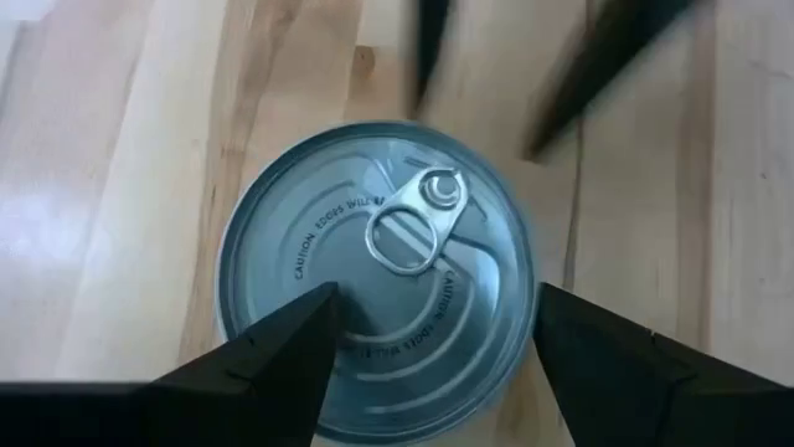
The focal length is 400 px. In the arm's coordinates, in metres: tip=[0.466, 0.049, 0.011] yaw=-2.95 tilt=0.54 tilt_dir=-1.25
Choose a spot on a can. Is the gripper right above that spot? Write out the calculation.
Can: at (377, 279)
Spot straight below the gripper: (437, 297)
Error right in the picture ≈ -0.016 m
Error up in the picture ≈ 0.004 m
Picture right, in the arm's axes = (cos(yaw), sin(yaw)) = (cos(-2.95), sin(-2.95)) = (-0.982, -0.190)
Picture up, in the arm's axes = (-sin(yaw), cos(yaw)) = (0.190, -0.982)
Move = error right × picture right + error up × picture up = -0.016 × (-0.982, -0.190) + 0.004 × (0.190, -0.982) = (0.016, -0.001) m
Target = tip + move = (0.466, 0.049) + (0.016, -0.001) = (0.482, 0.048) m
Length of the move = √(0.016² + (-0.001)²) = 0.016 m
Lined up (within 0.02 m)? 0.016 < 0.02, so yes
